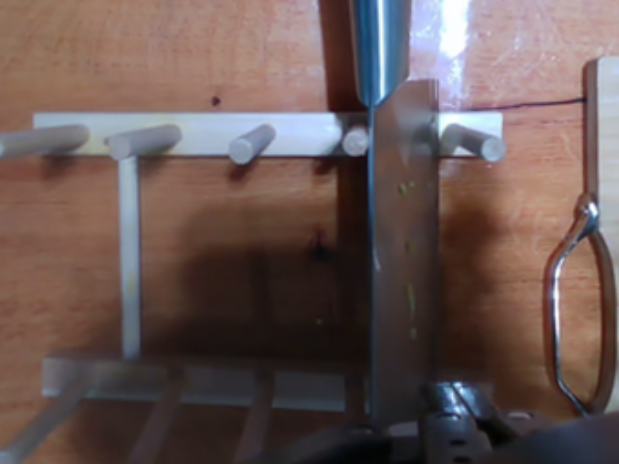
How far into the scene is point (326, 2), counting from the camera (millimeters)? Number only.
376
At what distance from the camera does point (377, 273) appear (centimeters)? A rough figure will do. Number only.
30
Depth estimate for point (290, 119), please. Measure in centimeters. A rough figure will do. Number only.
37
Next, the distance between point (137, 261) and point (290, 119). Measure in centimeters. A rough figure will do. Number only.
10
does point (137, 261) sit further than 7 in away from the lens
yep
